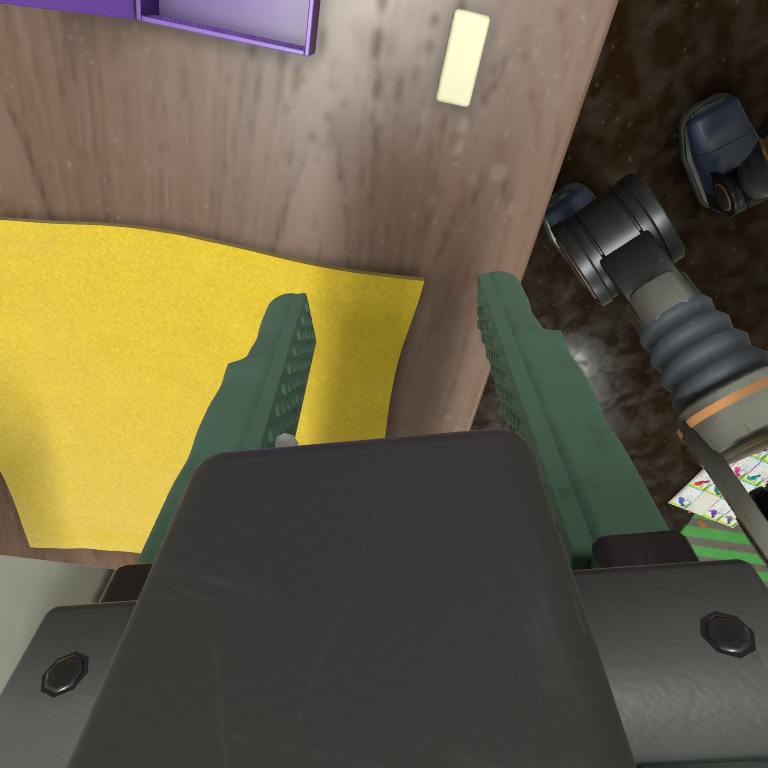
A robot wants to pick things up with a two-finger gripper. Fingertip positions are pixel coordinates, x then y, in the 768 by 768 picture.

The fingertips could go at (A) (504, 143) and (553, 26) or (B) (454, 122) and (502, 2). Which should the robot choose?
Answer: B

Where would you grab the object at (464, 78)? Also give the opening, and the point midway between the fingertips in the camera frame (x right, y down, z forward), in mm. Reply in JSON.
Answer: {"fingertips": [[418, 50], [502, 67]], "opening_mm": 39, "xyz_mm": [34, -146, 253]}

